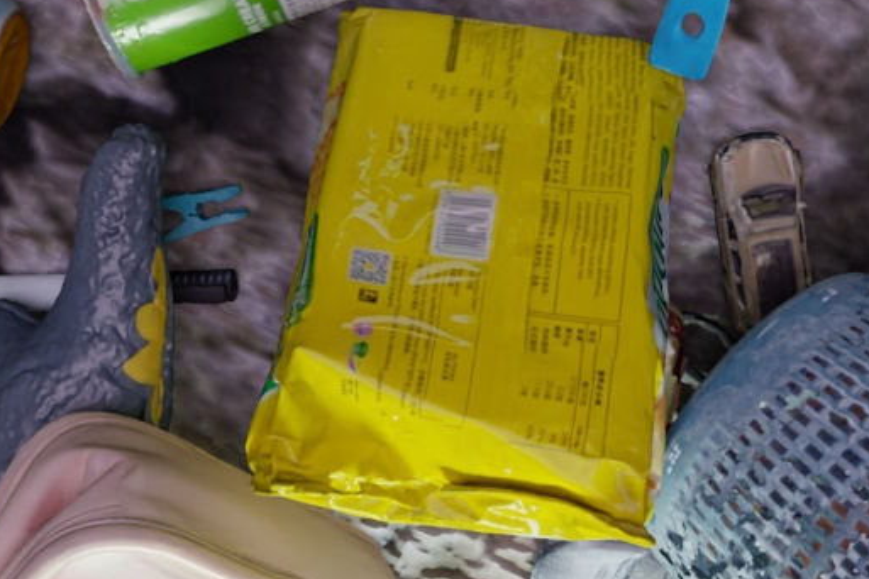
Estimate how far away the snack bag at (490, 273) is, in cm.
61.9
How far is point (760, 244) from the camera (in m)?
0.680
